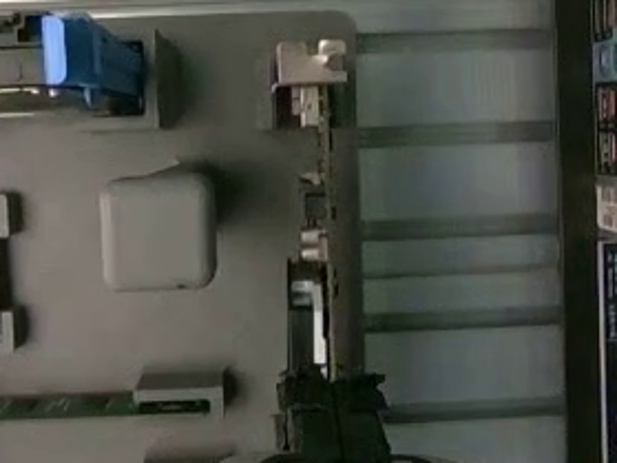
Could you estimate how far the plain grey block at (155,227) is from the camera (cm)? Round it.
23
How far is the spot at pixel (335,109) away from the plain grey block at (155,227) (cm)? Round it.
13
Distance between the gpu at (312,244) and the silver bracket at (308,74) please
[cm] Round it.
7
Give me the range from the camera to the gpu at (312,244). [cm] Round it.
30
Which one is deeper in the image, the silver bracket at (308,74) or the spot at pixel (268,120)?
spot at pixel (268,120)
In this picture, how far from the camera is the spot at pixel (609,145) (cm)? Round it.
35
